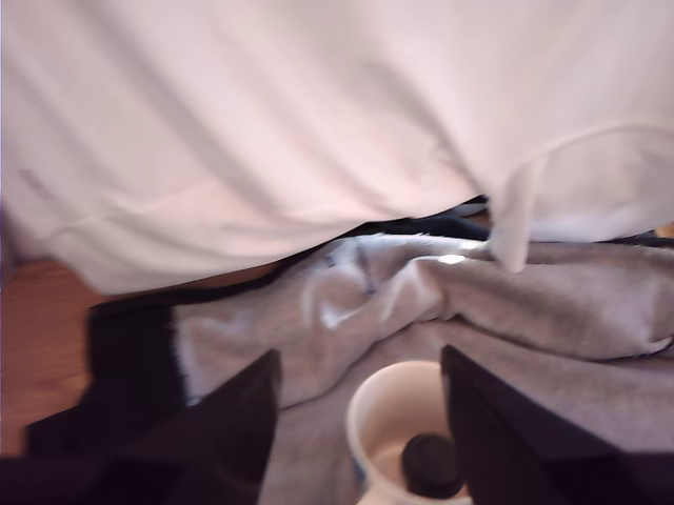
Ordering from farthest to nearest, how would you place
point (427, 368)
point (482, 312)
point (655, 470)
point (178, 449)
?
1. point (482, 312)
2. point (427, 368)
3. point (178, 449)
4. point (655, 470)

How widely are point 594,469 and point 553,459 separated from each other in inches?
0.57

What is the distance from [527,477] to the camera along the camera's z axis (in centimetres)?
7.5

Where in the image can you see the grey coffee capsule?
(430, 464)

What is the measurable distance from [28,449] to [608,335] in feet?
1.842

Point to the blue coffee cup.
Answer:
[405, 437]

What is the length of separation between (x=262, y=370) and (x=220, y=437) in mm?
30

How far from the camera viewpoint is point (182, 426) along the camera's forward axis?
0.297 ft

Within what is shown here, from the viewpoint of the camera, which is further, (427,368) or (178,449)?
(427,368)

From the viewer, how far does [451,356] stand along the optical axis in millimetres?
121

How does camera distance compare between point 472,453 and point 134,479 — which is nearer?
point 134,479

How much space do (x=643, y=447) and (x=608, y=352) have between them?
10.9 centimetres

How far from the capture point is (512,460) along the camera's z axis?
81mm

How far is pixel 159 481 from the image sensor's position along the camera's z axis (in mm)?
64

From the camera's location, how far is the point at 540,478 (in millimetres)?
71

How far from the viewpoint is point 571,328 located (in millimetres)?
512

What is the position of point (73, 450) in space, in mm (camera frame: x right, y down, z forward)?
(-223, 167, 399)

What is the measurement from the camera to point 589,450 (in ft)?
0.238

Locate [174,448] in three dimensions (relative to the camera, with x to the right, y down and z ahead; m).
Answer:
(-0.028, 0.033, 0.080)
